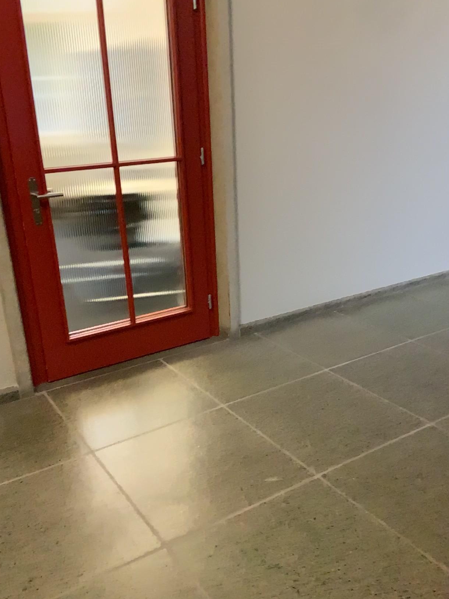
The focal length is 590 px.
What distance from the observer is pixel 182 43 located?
314 centimetres

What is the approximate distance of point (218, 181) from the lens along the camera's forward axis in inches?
132

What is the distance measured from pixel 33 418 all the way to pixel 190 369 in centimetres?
87

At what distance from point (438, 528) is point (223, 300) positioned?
1920 mm

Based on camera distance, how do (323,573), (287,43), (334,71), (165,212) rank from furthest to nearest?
1. (165,212)
2. (334,71)
3. (287,43)
4. (323,573)

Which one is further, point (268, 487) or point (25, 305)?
point (25, 305)

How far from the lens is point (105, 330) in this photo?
130 inches

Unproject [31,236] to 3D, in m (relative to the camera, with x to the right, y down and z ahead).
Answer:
(-0.96, -0.31, 2.90)

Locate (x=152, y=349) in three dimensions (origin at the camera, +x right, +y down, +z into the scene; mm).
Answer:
(-422, 295, 3423)

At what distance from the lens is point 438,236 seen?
4.54 metres

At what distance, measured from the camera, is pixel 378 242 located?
13.8ft

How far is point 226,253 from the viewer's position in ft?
11.4

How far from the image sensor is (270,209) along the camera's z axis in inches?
142

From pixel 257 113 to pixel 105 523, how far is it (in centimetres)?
237

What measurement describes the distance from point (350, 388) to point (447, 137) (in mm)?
2344

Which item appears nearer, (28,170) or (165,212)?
(28,170)

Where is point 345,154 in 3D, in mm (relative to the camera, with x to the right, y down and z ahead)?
(782, -941, 3820)

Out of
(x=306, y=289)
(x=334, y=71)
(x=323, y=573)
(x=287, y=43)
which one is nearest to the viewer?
(x=323, y=573)

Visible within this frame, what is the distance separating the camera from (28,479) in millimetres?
2313

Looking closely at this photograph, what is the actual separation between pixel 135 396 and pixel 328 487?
1.14 m

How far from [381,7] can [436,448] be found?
8.98 ft

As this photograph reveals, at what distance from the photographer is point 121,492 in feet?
7.26

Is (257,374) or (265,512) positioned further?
(257,374)
